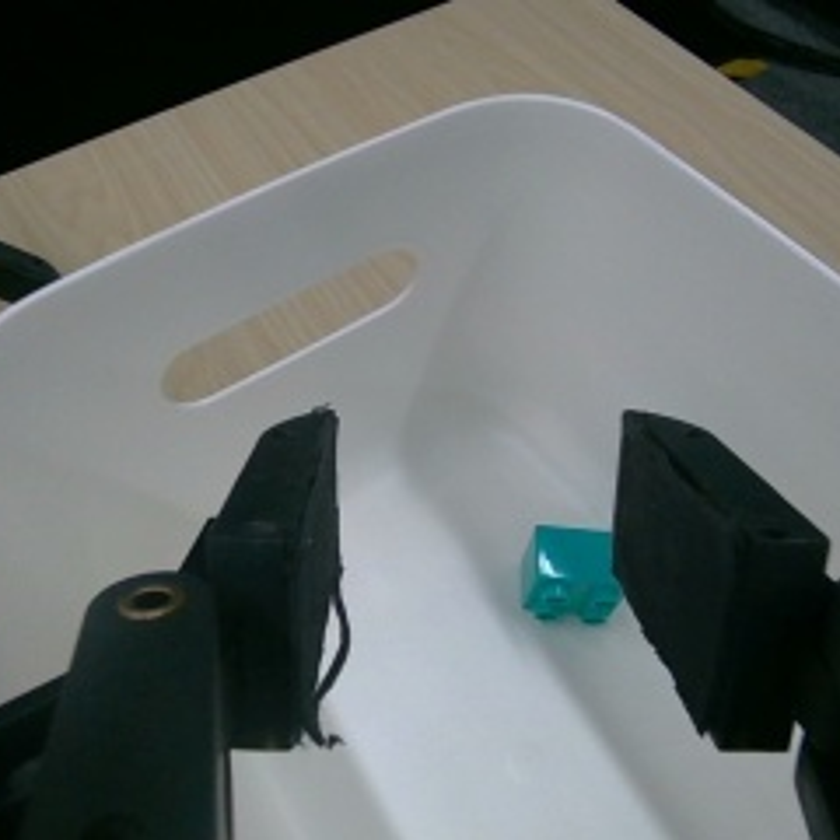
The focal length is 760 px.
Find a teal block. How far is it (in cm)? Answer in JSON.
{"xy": [568, 586], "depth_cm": 24.5}
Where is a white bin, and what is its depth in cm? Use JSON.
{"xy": [610, 295], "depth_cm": 22.6}
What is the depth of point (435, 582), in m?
0.28
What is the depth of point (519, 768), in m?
0.25
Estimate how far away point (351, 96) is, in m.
0.44
